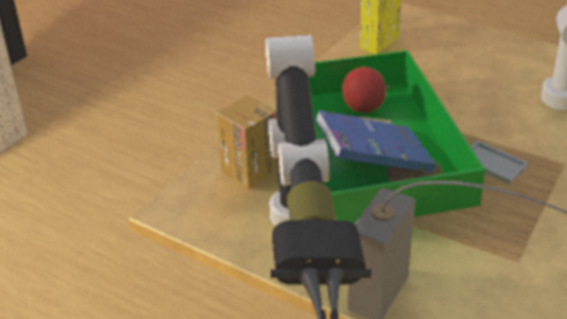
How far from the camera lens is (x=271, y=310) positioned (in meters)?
2.171

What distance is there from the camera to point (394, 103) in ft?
5.168

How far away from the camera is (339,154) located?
4.354 ft

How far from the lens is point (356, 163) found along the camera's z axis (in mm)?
1436

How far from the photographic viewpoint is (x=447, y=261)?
125.0 centimetres

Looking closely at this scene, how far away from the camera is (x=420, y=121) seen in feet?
5.015

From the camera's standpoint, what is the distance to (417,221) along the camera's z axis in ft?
4.330

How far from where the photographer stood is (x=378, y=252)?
42.66 inches

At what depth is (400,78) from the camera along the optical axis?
63.92 inches
